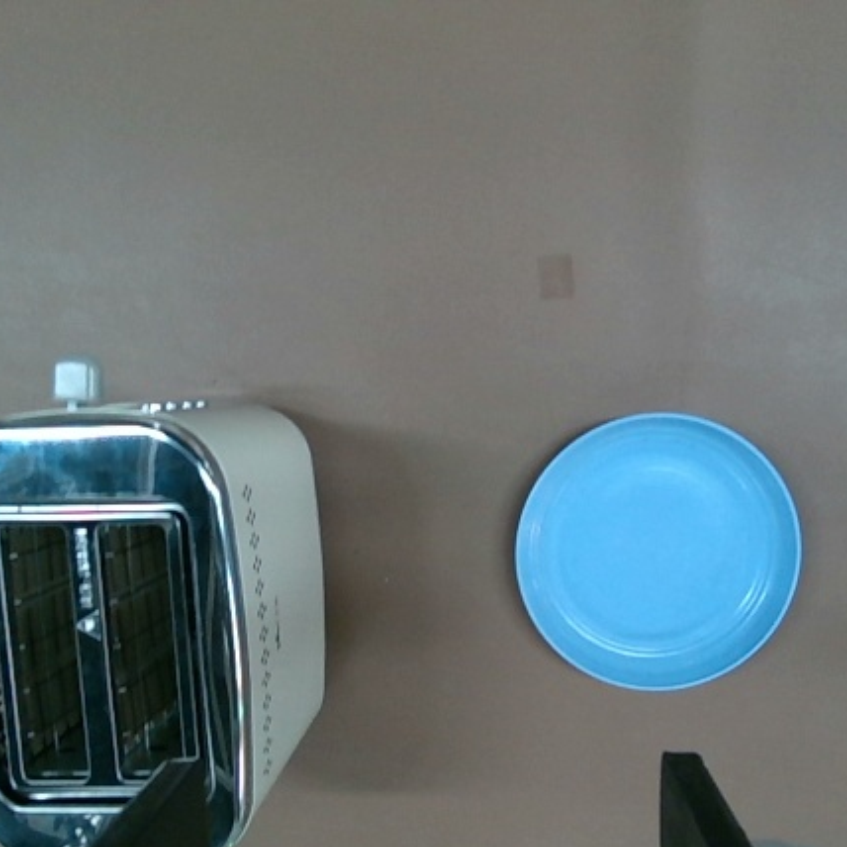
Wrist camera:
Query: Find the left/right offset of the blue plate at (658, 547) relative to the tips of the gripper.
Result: Right by 0.133 m.
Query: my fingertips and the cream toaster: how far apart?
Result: 0.296 m.
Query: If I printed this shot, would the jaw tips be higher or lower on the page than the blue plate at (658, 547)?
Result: Lower.
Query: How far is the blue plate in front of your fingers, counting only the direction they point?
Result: 0.389 m.
